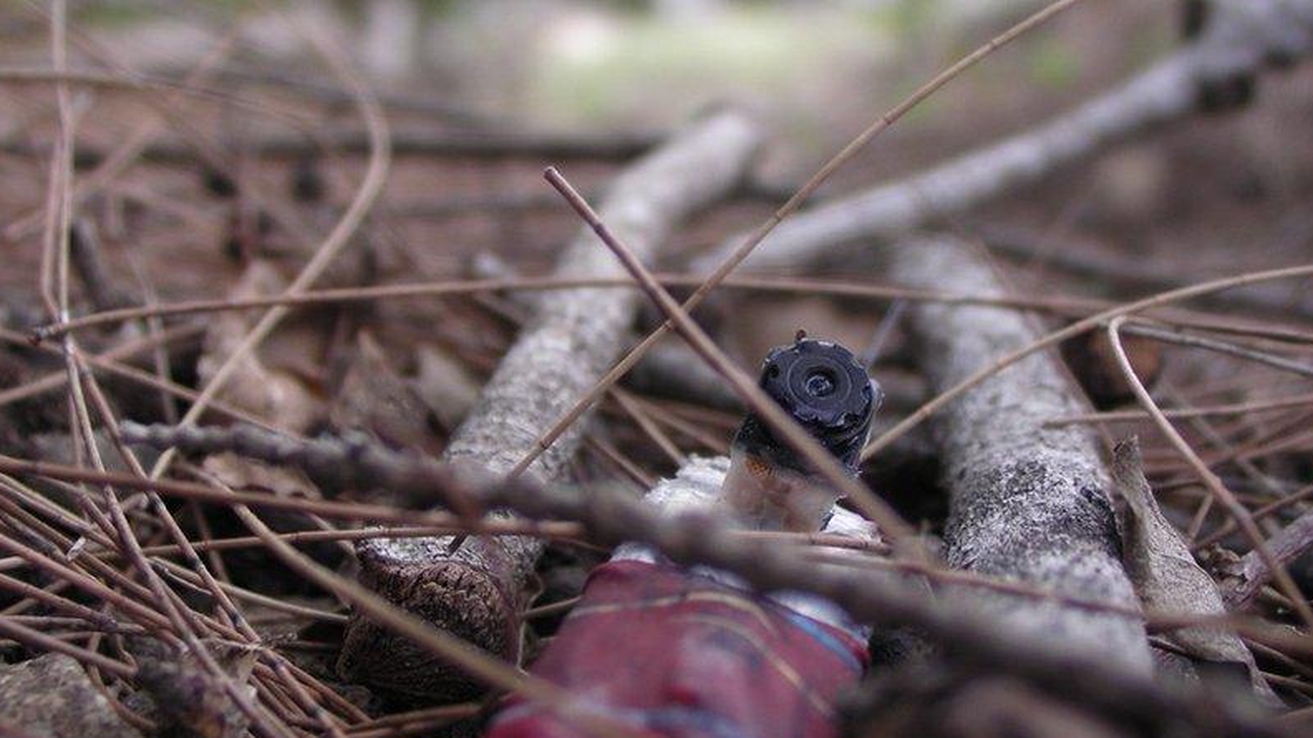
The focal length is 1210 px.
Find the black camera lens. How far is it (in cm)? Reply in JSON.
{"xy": [816, 402], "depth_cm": 10.3}
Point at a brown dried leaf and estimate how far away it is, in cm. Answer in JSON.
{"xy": [1171, 569], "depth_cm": 10.7}
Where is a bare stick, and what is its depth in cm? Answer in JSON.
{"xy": [529, 407], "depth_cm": 13.2}
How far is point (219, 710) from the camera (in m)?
0.095
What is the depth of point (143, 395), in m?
0.144
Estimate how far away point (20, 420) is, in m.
0.135
